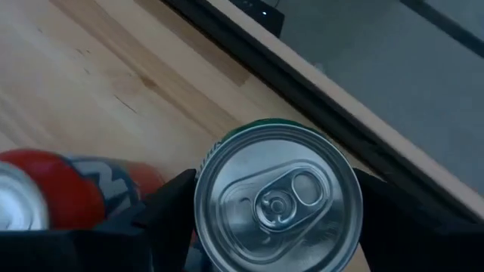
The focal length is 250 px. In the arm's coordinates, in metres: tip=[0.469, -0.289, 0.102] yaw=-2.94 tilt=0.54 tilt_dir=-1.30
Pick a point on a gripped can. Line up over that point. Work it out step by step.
Gripped can: pixel (280, 201)
Where the gripper would land: (267, 178)
Offset right in the image ≈ 0.003 m
Offset up in the image ≈ -0.008 m
Image right, in the arm's axes = (cos(yaw), sin(yaw)) = (cos(-2.94), sin(-2.94)) = (-0.980, -0.200)
Image up, in the arm's axes = (-sin(yaw), cos(yaw)) = (0.200, -0.980)
Move = offset right * image right + offset up * image up = 0.003 * (-0.980, -0.200) + (-0.008) * (0.200, -0.980) = (-0.005, 0.007) m
Goal = tip + move = (0.469, -0.289) + (-0.005, 0.007) = (0.464, -0.282) m
Length of the move = sqrt((-0.005)^2 + 0.007^2) = 0.009 m
Already lined up (within 0.02 m)? 0.009 < 0.02, so yes
